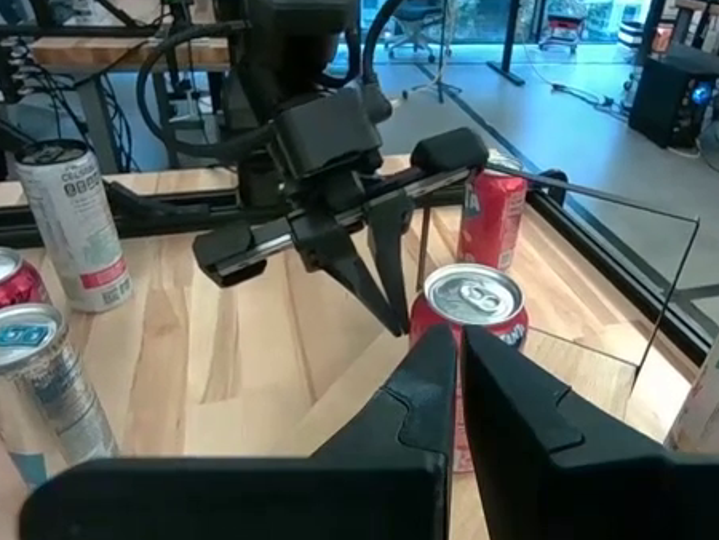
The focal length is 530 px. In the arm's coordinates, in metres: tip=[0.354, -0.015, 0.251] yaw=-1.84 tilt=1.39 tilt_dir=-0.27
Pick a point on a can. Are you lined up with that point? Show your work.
Can: at (468, 307)
Spot straight below the gripper: below the image
Error right in the image ≈ 0.019 m
Error up in the image ≈ 0.137 m
Image right, in the arm's axes = (cos(yaw), sin(yaw)) = (cos(-1.84), sin(-1.84)) = (-0.266, -0.964)
Image up, in the arm's axes = (-sin(yaw), cos(yaw)) = (0.964, -0.266)
Move = error right * image right + error up * image up = 0.019 * (-0.266, -0.964) + 0.137 * (0.964, -0.266) = (0.127, -0.055) m
New position = tip + move = (0.354, -0.015) + (0.127, -0.055) = (0.481, -0.070) m
Length of the move = sqrt(0.127^2 + (-0.055)^2) = 0.138 m
Lined up (within 0.02 m)? 0.138 >= 0.02, so no
